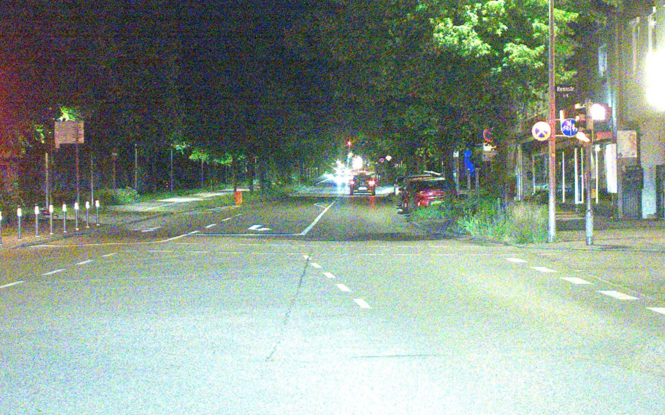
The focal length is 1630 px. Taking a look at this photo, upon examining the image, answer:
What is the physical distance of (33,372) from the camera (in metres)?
12.5

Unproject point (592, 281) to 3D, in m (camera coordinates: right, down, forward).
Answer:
(3.85, 1.09, 24.15)

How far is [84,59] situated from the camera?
61.6 metres

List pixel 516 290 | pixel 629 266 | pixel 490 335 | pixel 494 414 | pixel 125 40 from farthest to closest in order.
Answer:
1. pixel 125 40
2. pixel 629 266
3. pixel 516 290
4. pixel 490 335
5. pixel 494 414

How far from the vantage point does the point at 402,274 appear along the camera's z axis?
26176 millimetres

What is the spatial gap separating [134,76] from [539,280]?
44923 mm

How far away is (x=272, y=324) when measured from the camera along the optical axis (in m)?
16.6

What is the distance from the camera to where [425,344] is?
578 inches

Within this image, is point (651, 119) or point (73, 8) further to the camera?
point (73, 8)

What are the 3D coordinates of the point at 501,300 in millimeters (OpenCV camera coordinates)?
(2114, 1156, 20450)

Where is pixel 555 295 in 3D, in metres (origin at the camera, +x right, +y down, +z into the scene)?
(2.92, 1.15, 21.38)

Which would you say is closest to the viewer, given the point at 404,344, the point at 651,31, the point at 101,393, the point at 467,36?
the point at 101,393

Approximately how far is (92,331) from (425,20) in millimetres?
25737

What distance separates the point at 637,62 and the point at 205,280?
100.0 ft

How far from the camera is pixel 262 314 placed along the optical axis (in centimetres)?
1778

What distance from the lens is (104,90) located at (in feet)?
197

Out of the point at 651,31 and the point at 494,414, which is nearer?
the point at 494,414

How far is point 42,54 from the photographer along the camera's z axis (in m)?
58.8

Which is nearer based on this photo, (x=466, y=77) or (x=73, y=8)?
(x=466, y=77)

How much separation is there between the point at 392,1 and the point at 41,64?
20453 millimetres

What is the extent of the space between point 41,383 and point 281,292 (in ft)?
32.6

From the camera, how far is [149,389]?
11.6 metres

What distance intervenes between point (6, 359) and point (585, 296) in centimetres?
987
